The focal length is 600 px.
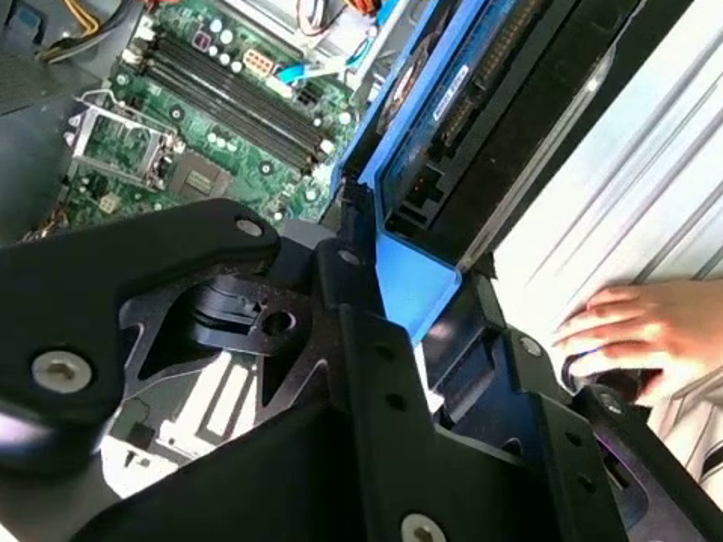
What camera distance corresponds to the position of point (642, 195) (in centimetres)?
45.8

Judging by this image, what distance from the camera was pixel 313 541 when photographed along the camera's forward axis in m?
0.065

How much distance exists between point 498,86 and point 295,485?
4.05 inches

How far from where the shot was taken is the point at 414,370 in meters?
0.089

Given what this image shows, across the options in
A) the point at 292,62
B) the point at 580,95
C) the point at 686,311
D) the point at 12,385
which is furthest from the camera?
the point at 686,311

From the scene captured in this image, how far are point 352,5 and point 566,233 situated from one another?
242 millimetres

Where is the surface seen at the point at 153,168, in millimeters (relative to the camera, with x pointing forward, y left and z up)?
(455, 157, 77)

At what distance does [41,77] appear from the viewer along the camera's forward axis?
399mm

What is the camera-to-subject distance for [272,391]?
4.22 inches

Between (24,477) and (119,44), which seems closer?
(24,477)

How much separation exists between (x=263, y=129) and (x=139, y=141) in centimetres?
9.6

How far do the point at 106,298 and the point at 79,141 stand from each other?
40.4cm

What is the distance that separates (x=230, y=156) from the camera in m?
0.452

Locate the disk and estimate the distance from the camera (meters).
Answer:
[498,79], 0.136 meters

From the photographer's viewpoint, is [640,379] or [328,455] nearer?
[328,455]

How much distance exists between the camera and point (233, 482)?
67 mm

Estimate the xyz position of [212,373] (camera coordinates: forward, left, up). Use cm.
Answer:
(49.6, 12.4, -8.5)

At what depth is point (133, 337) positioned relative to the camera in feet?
0.296
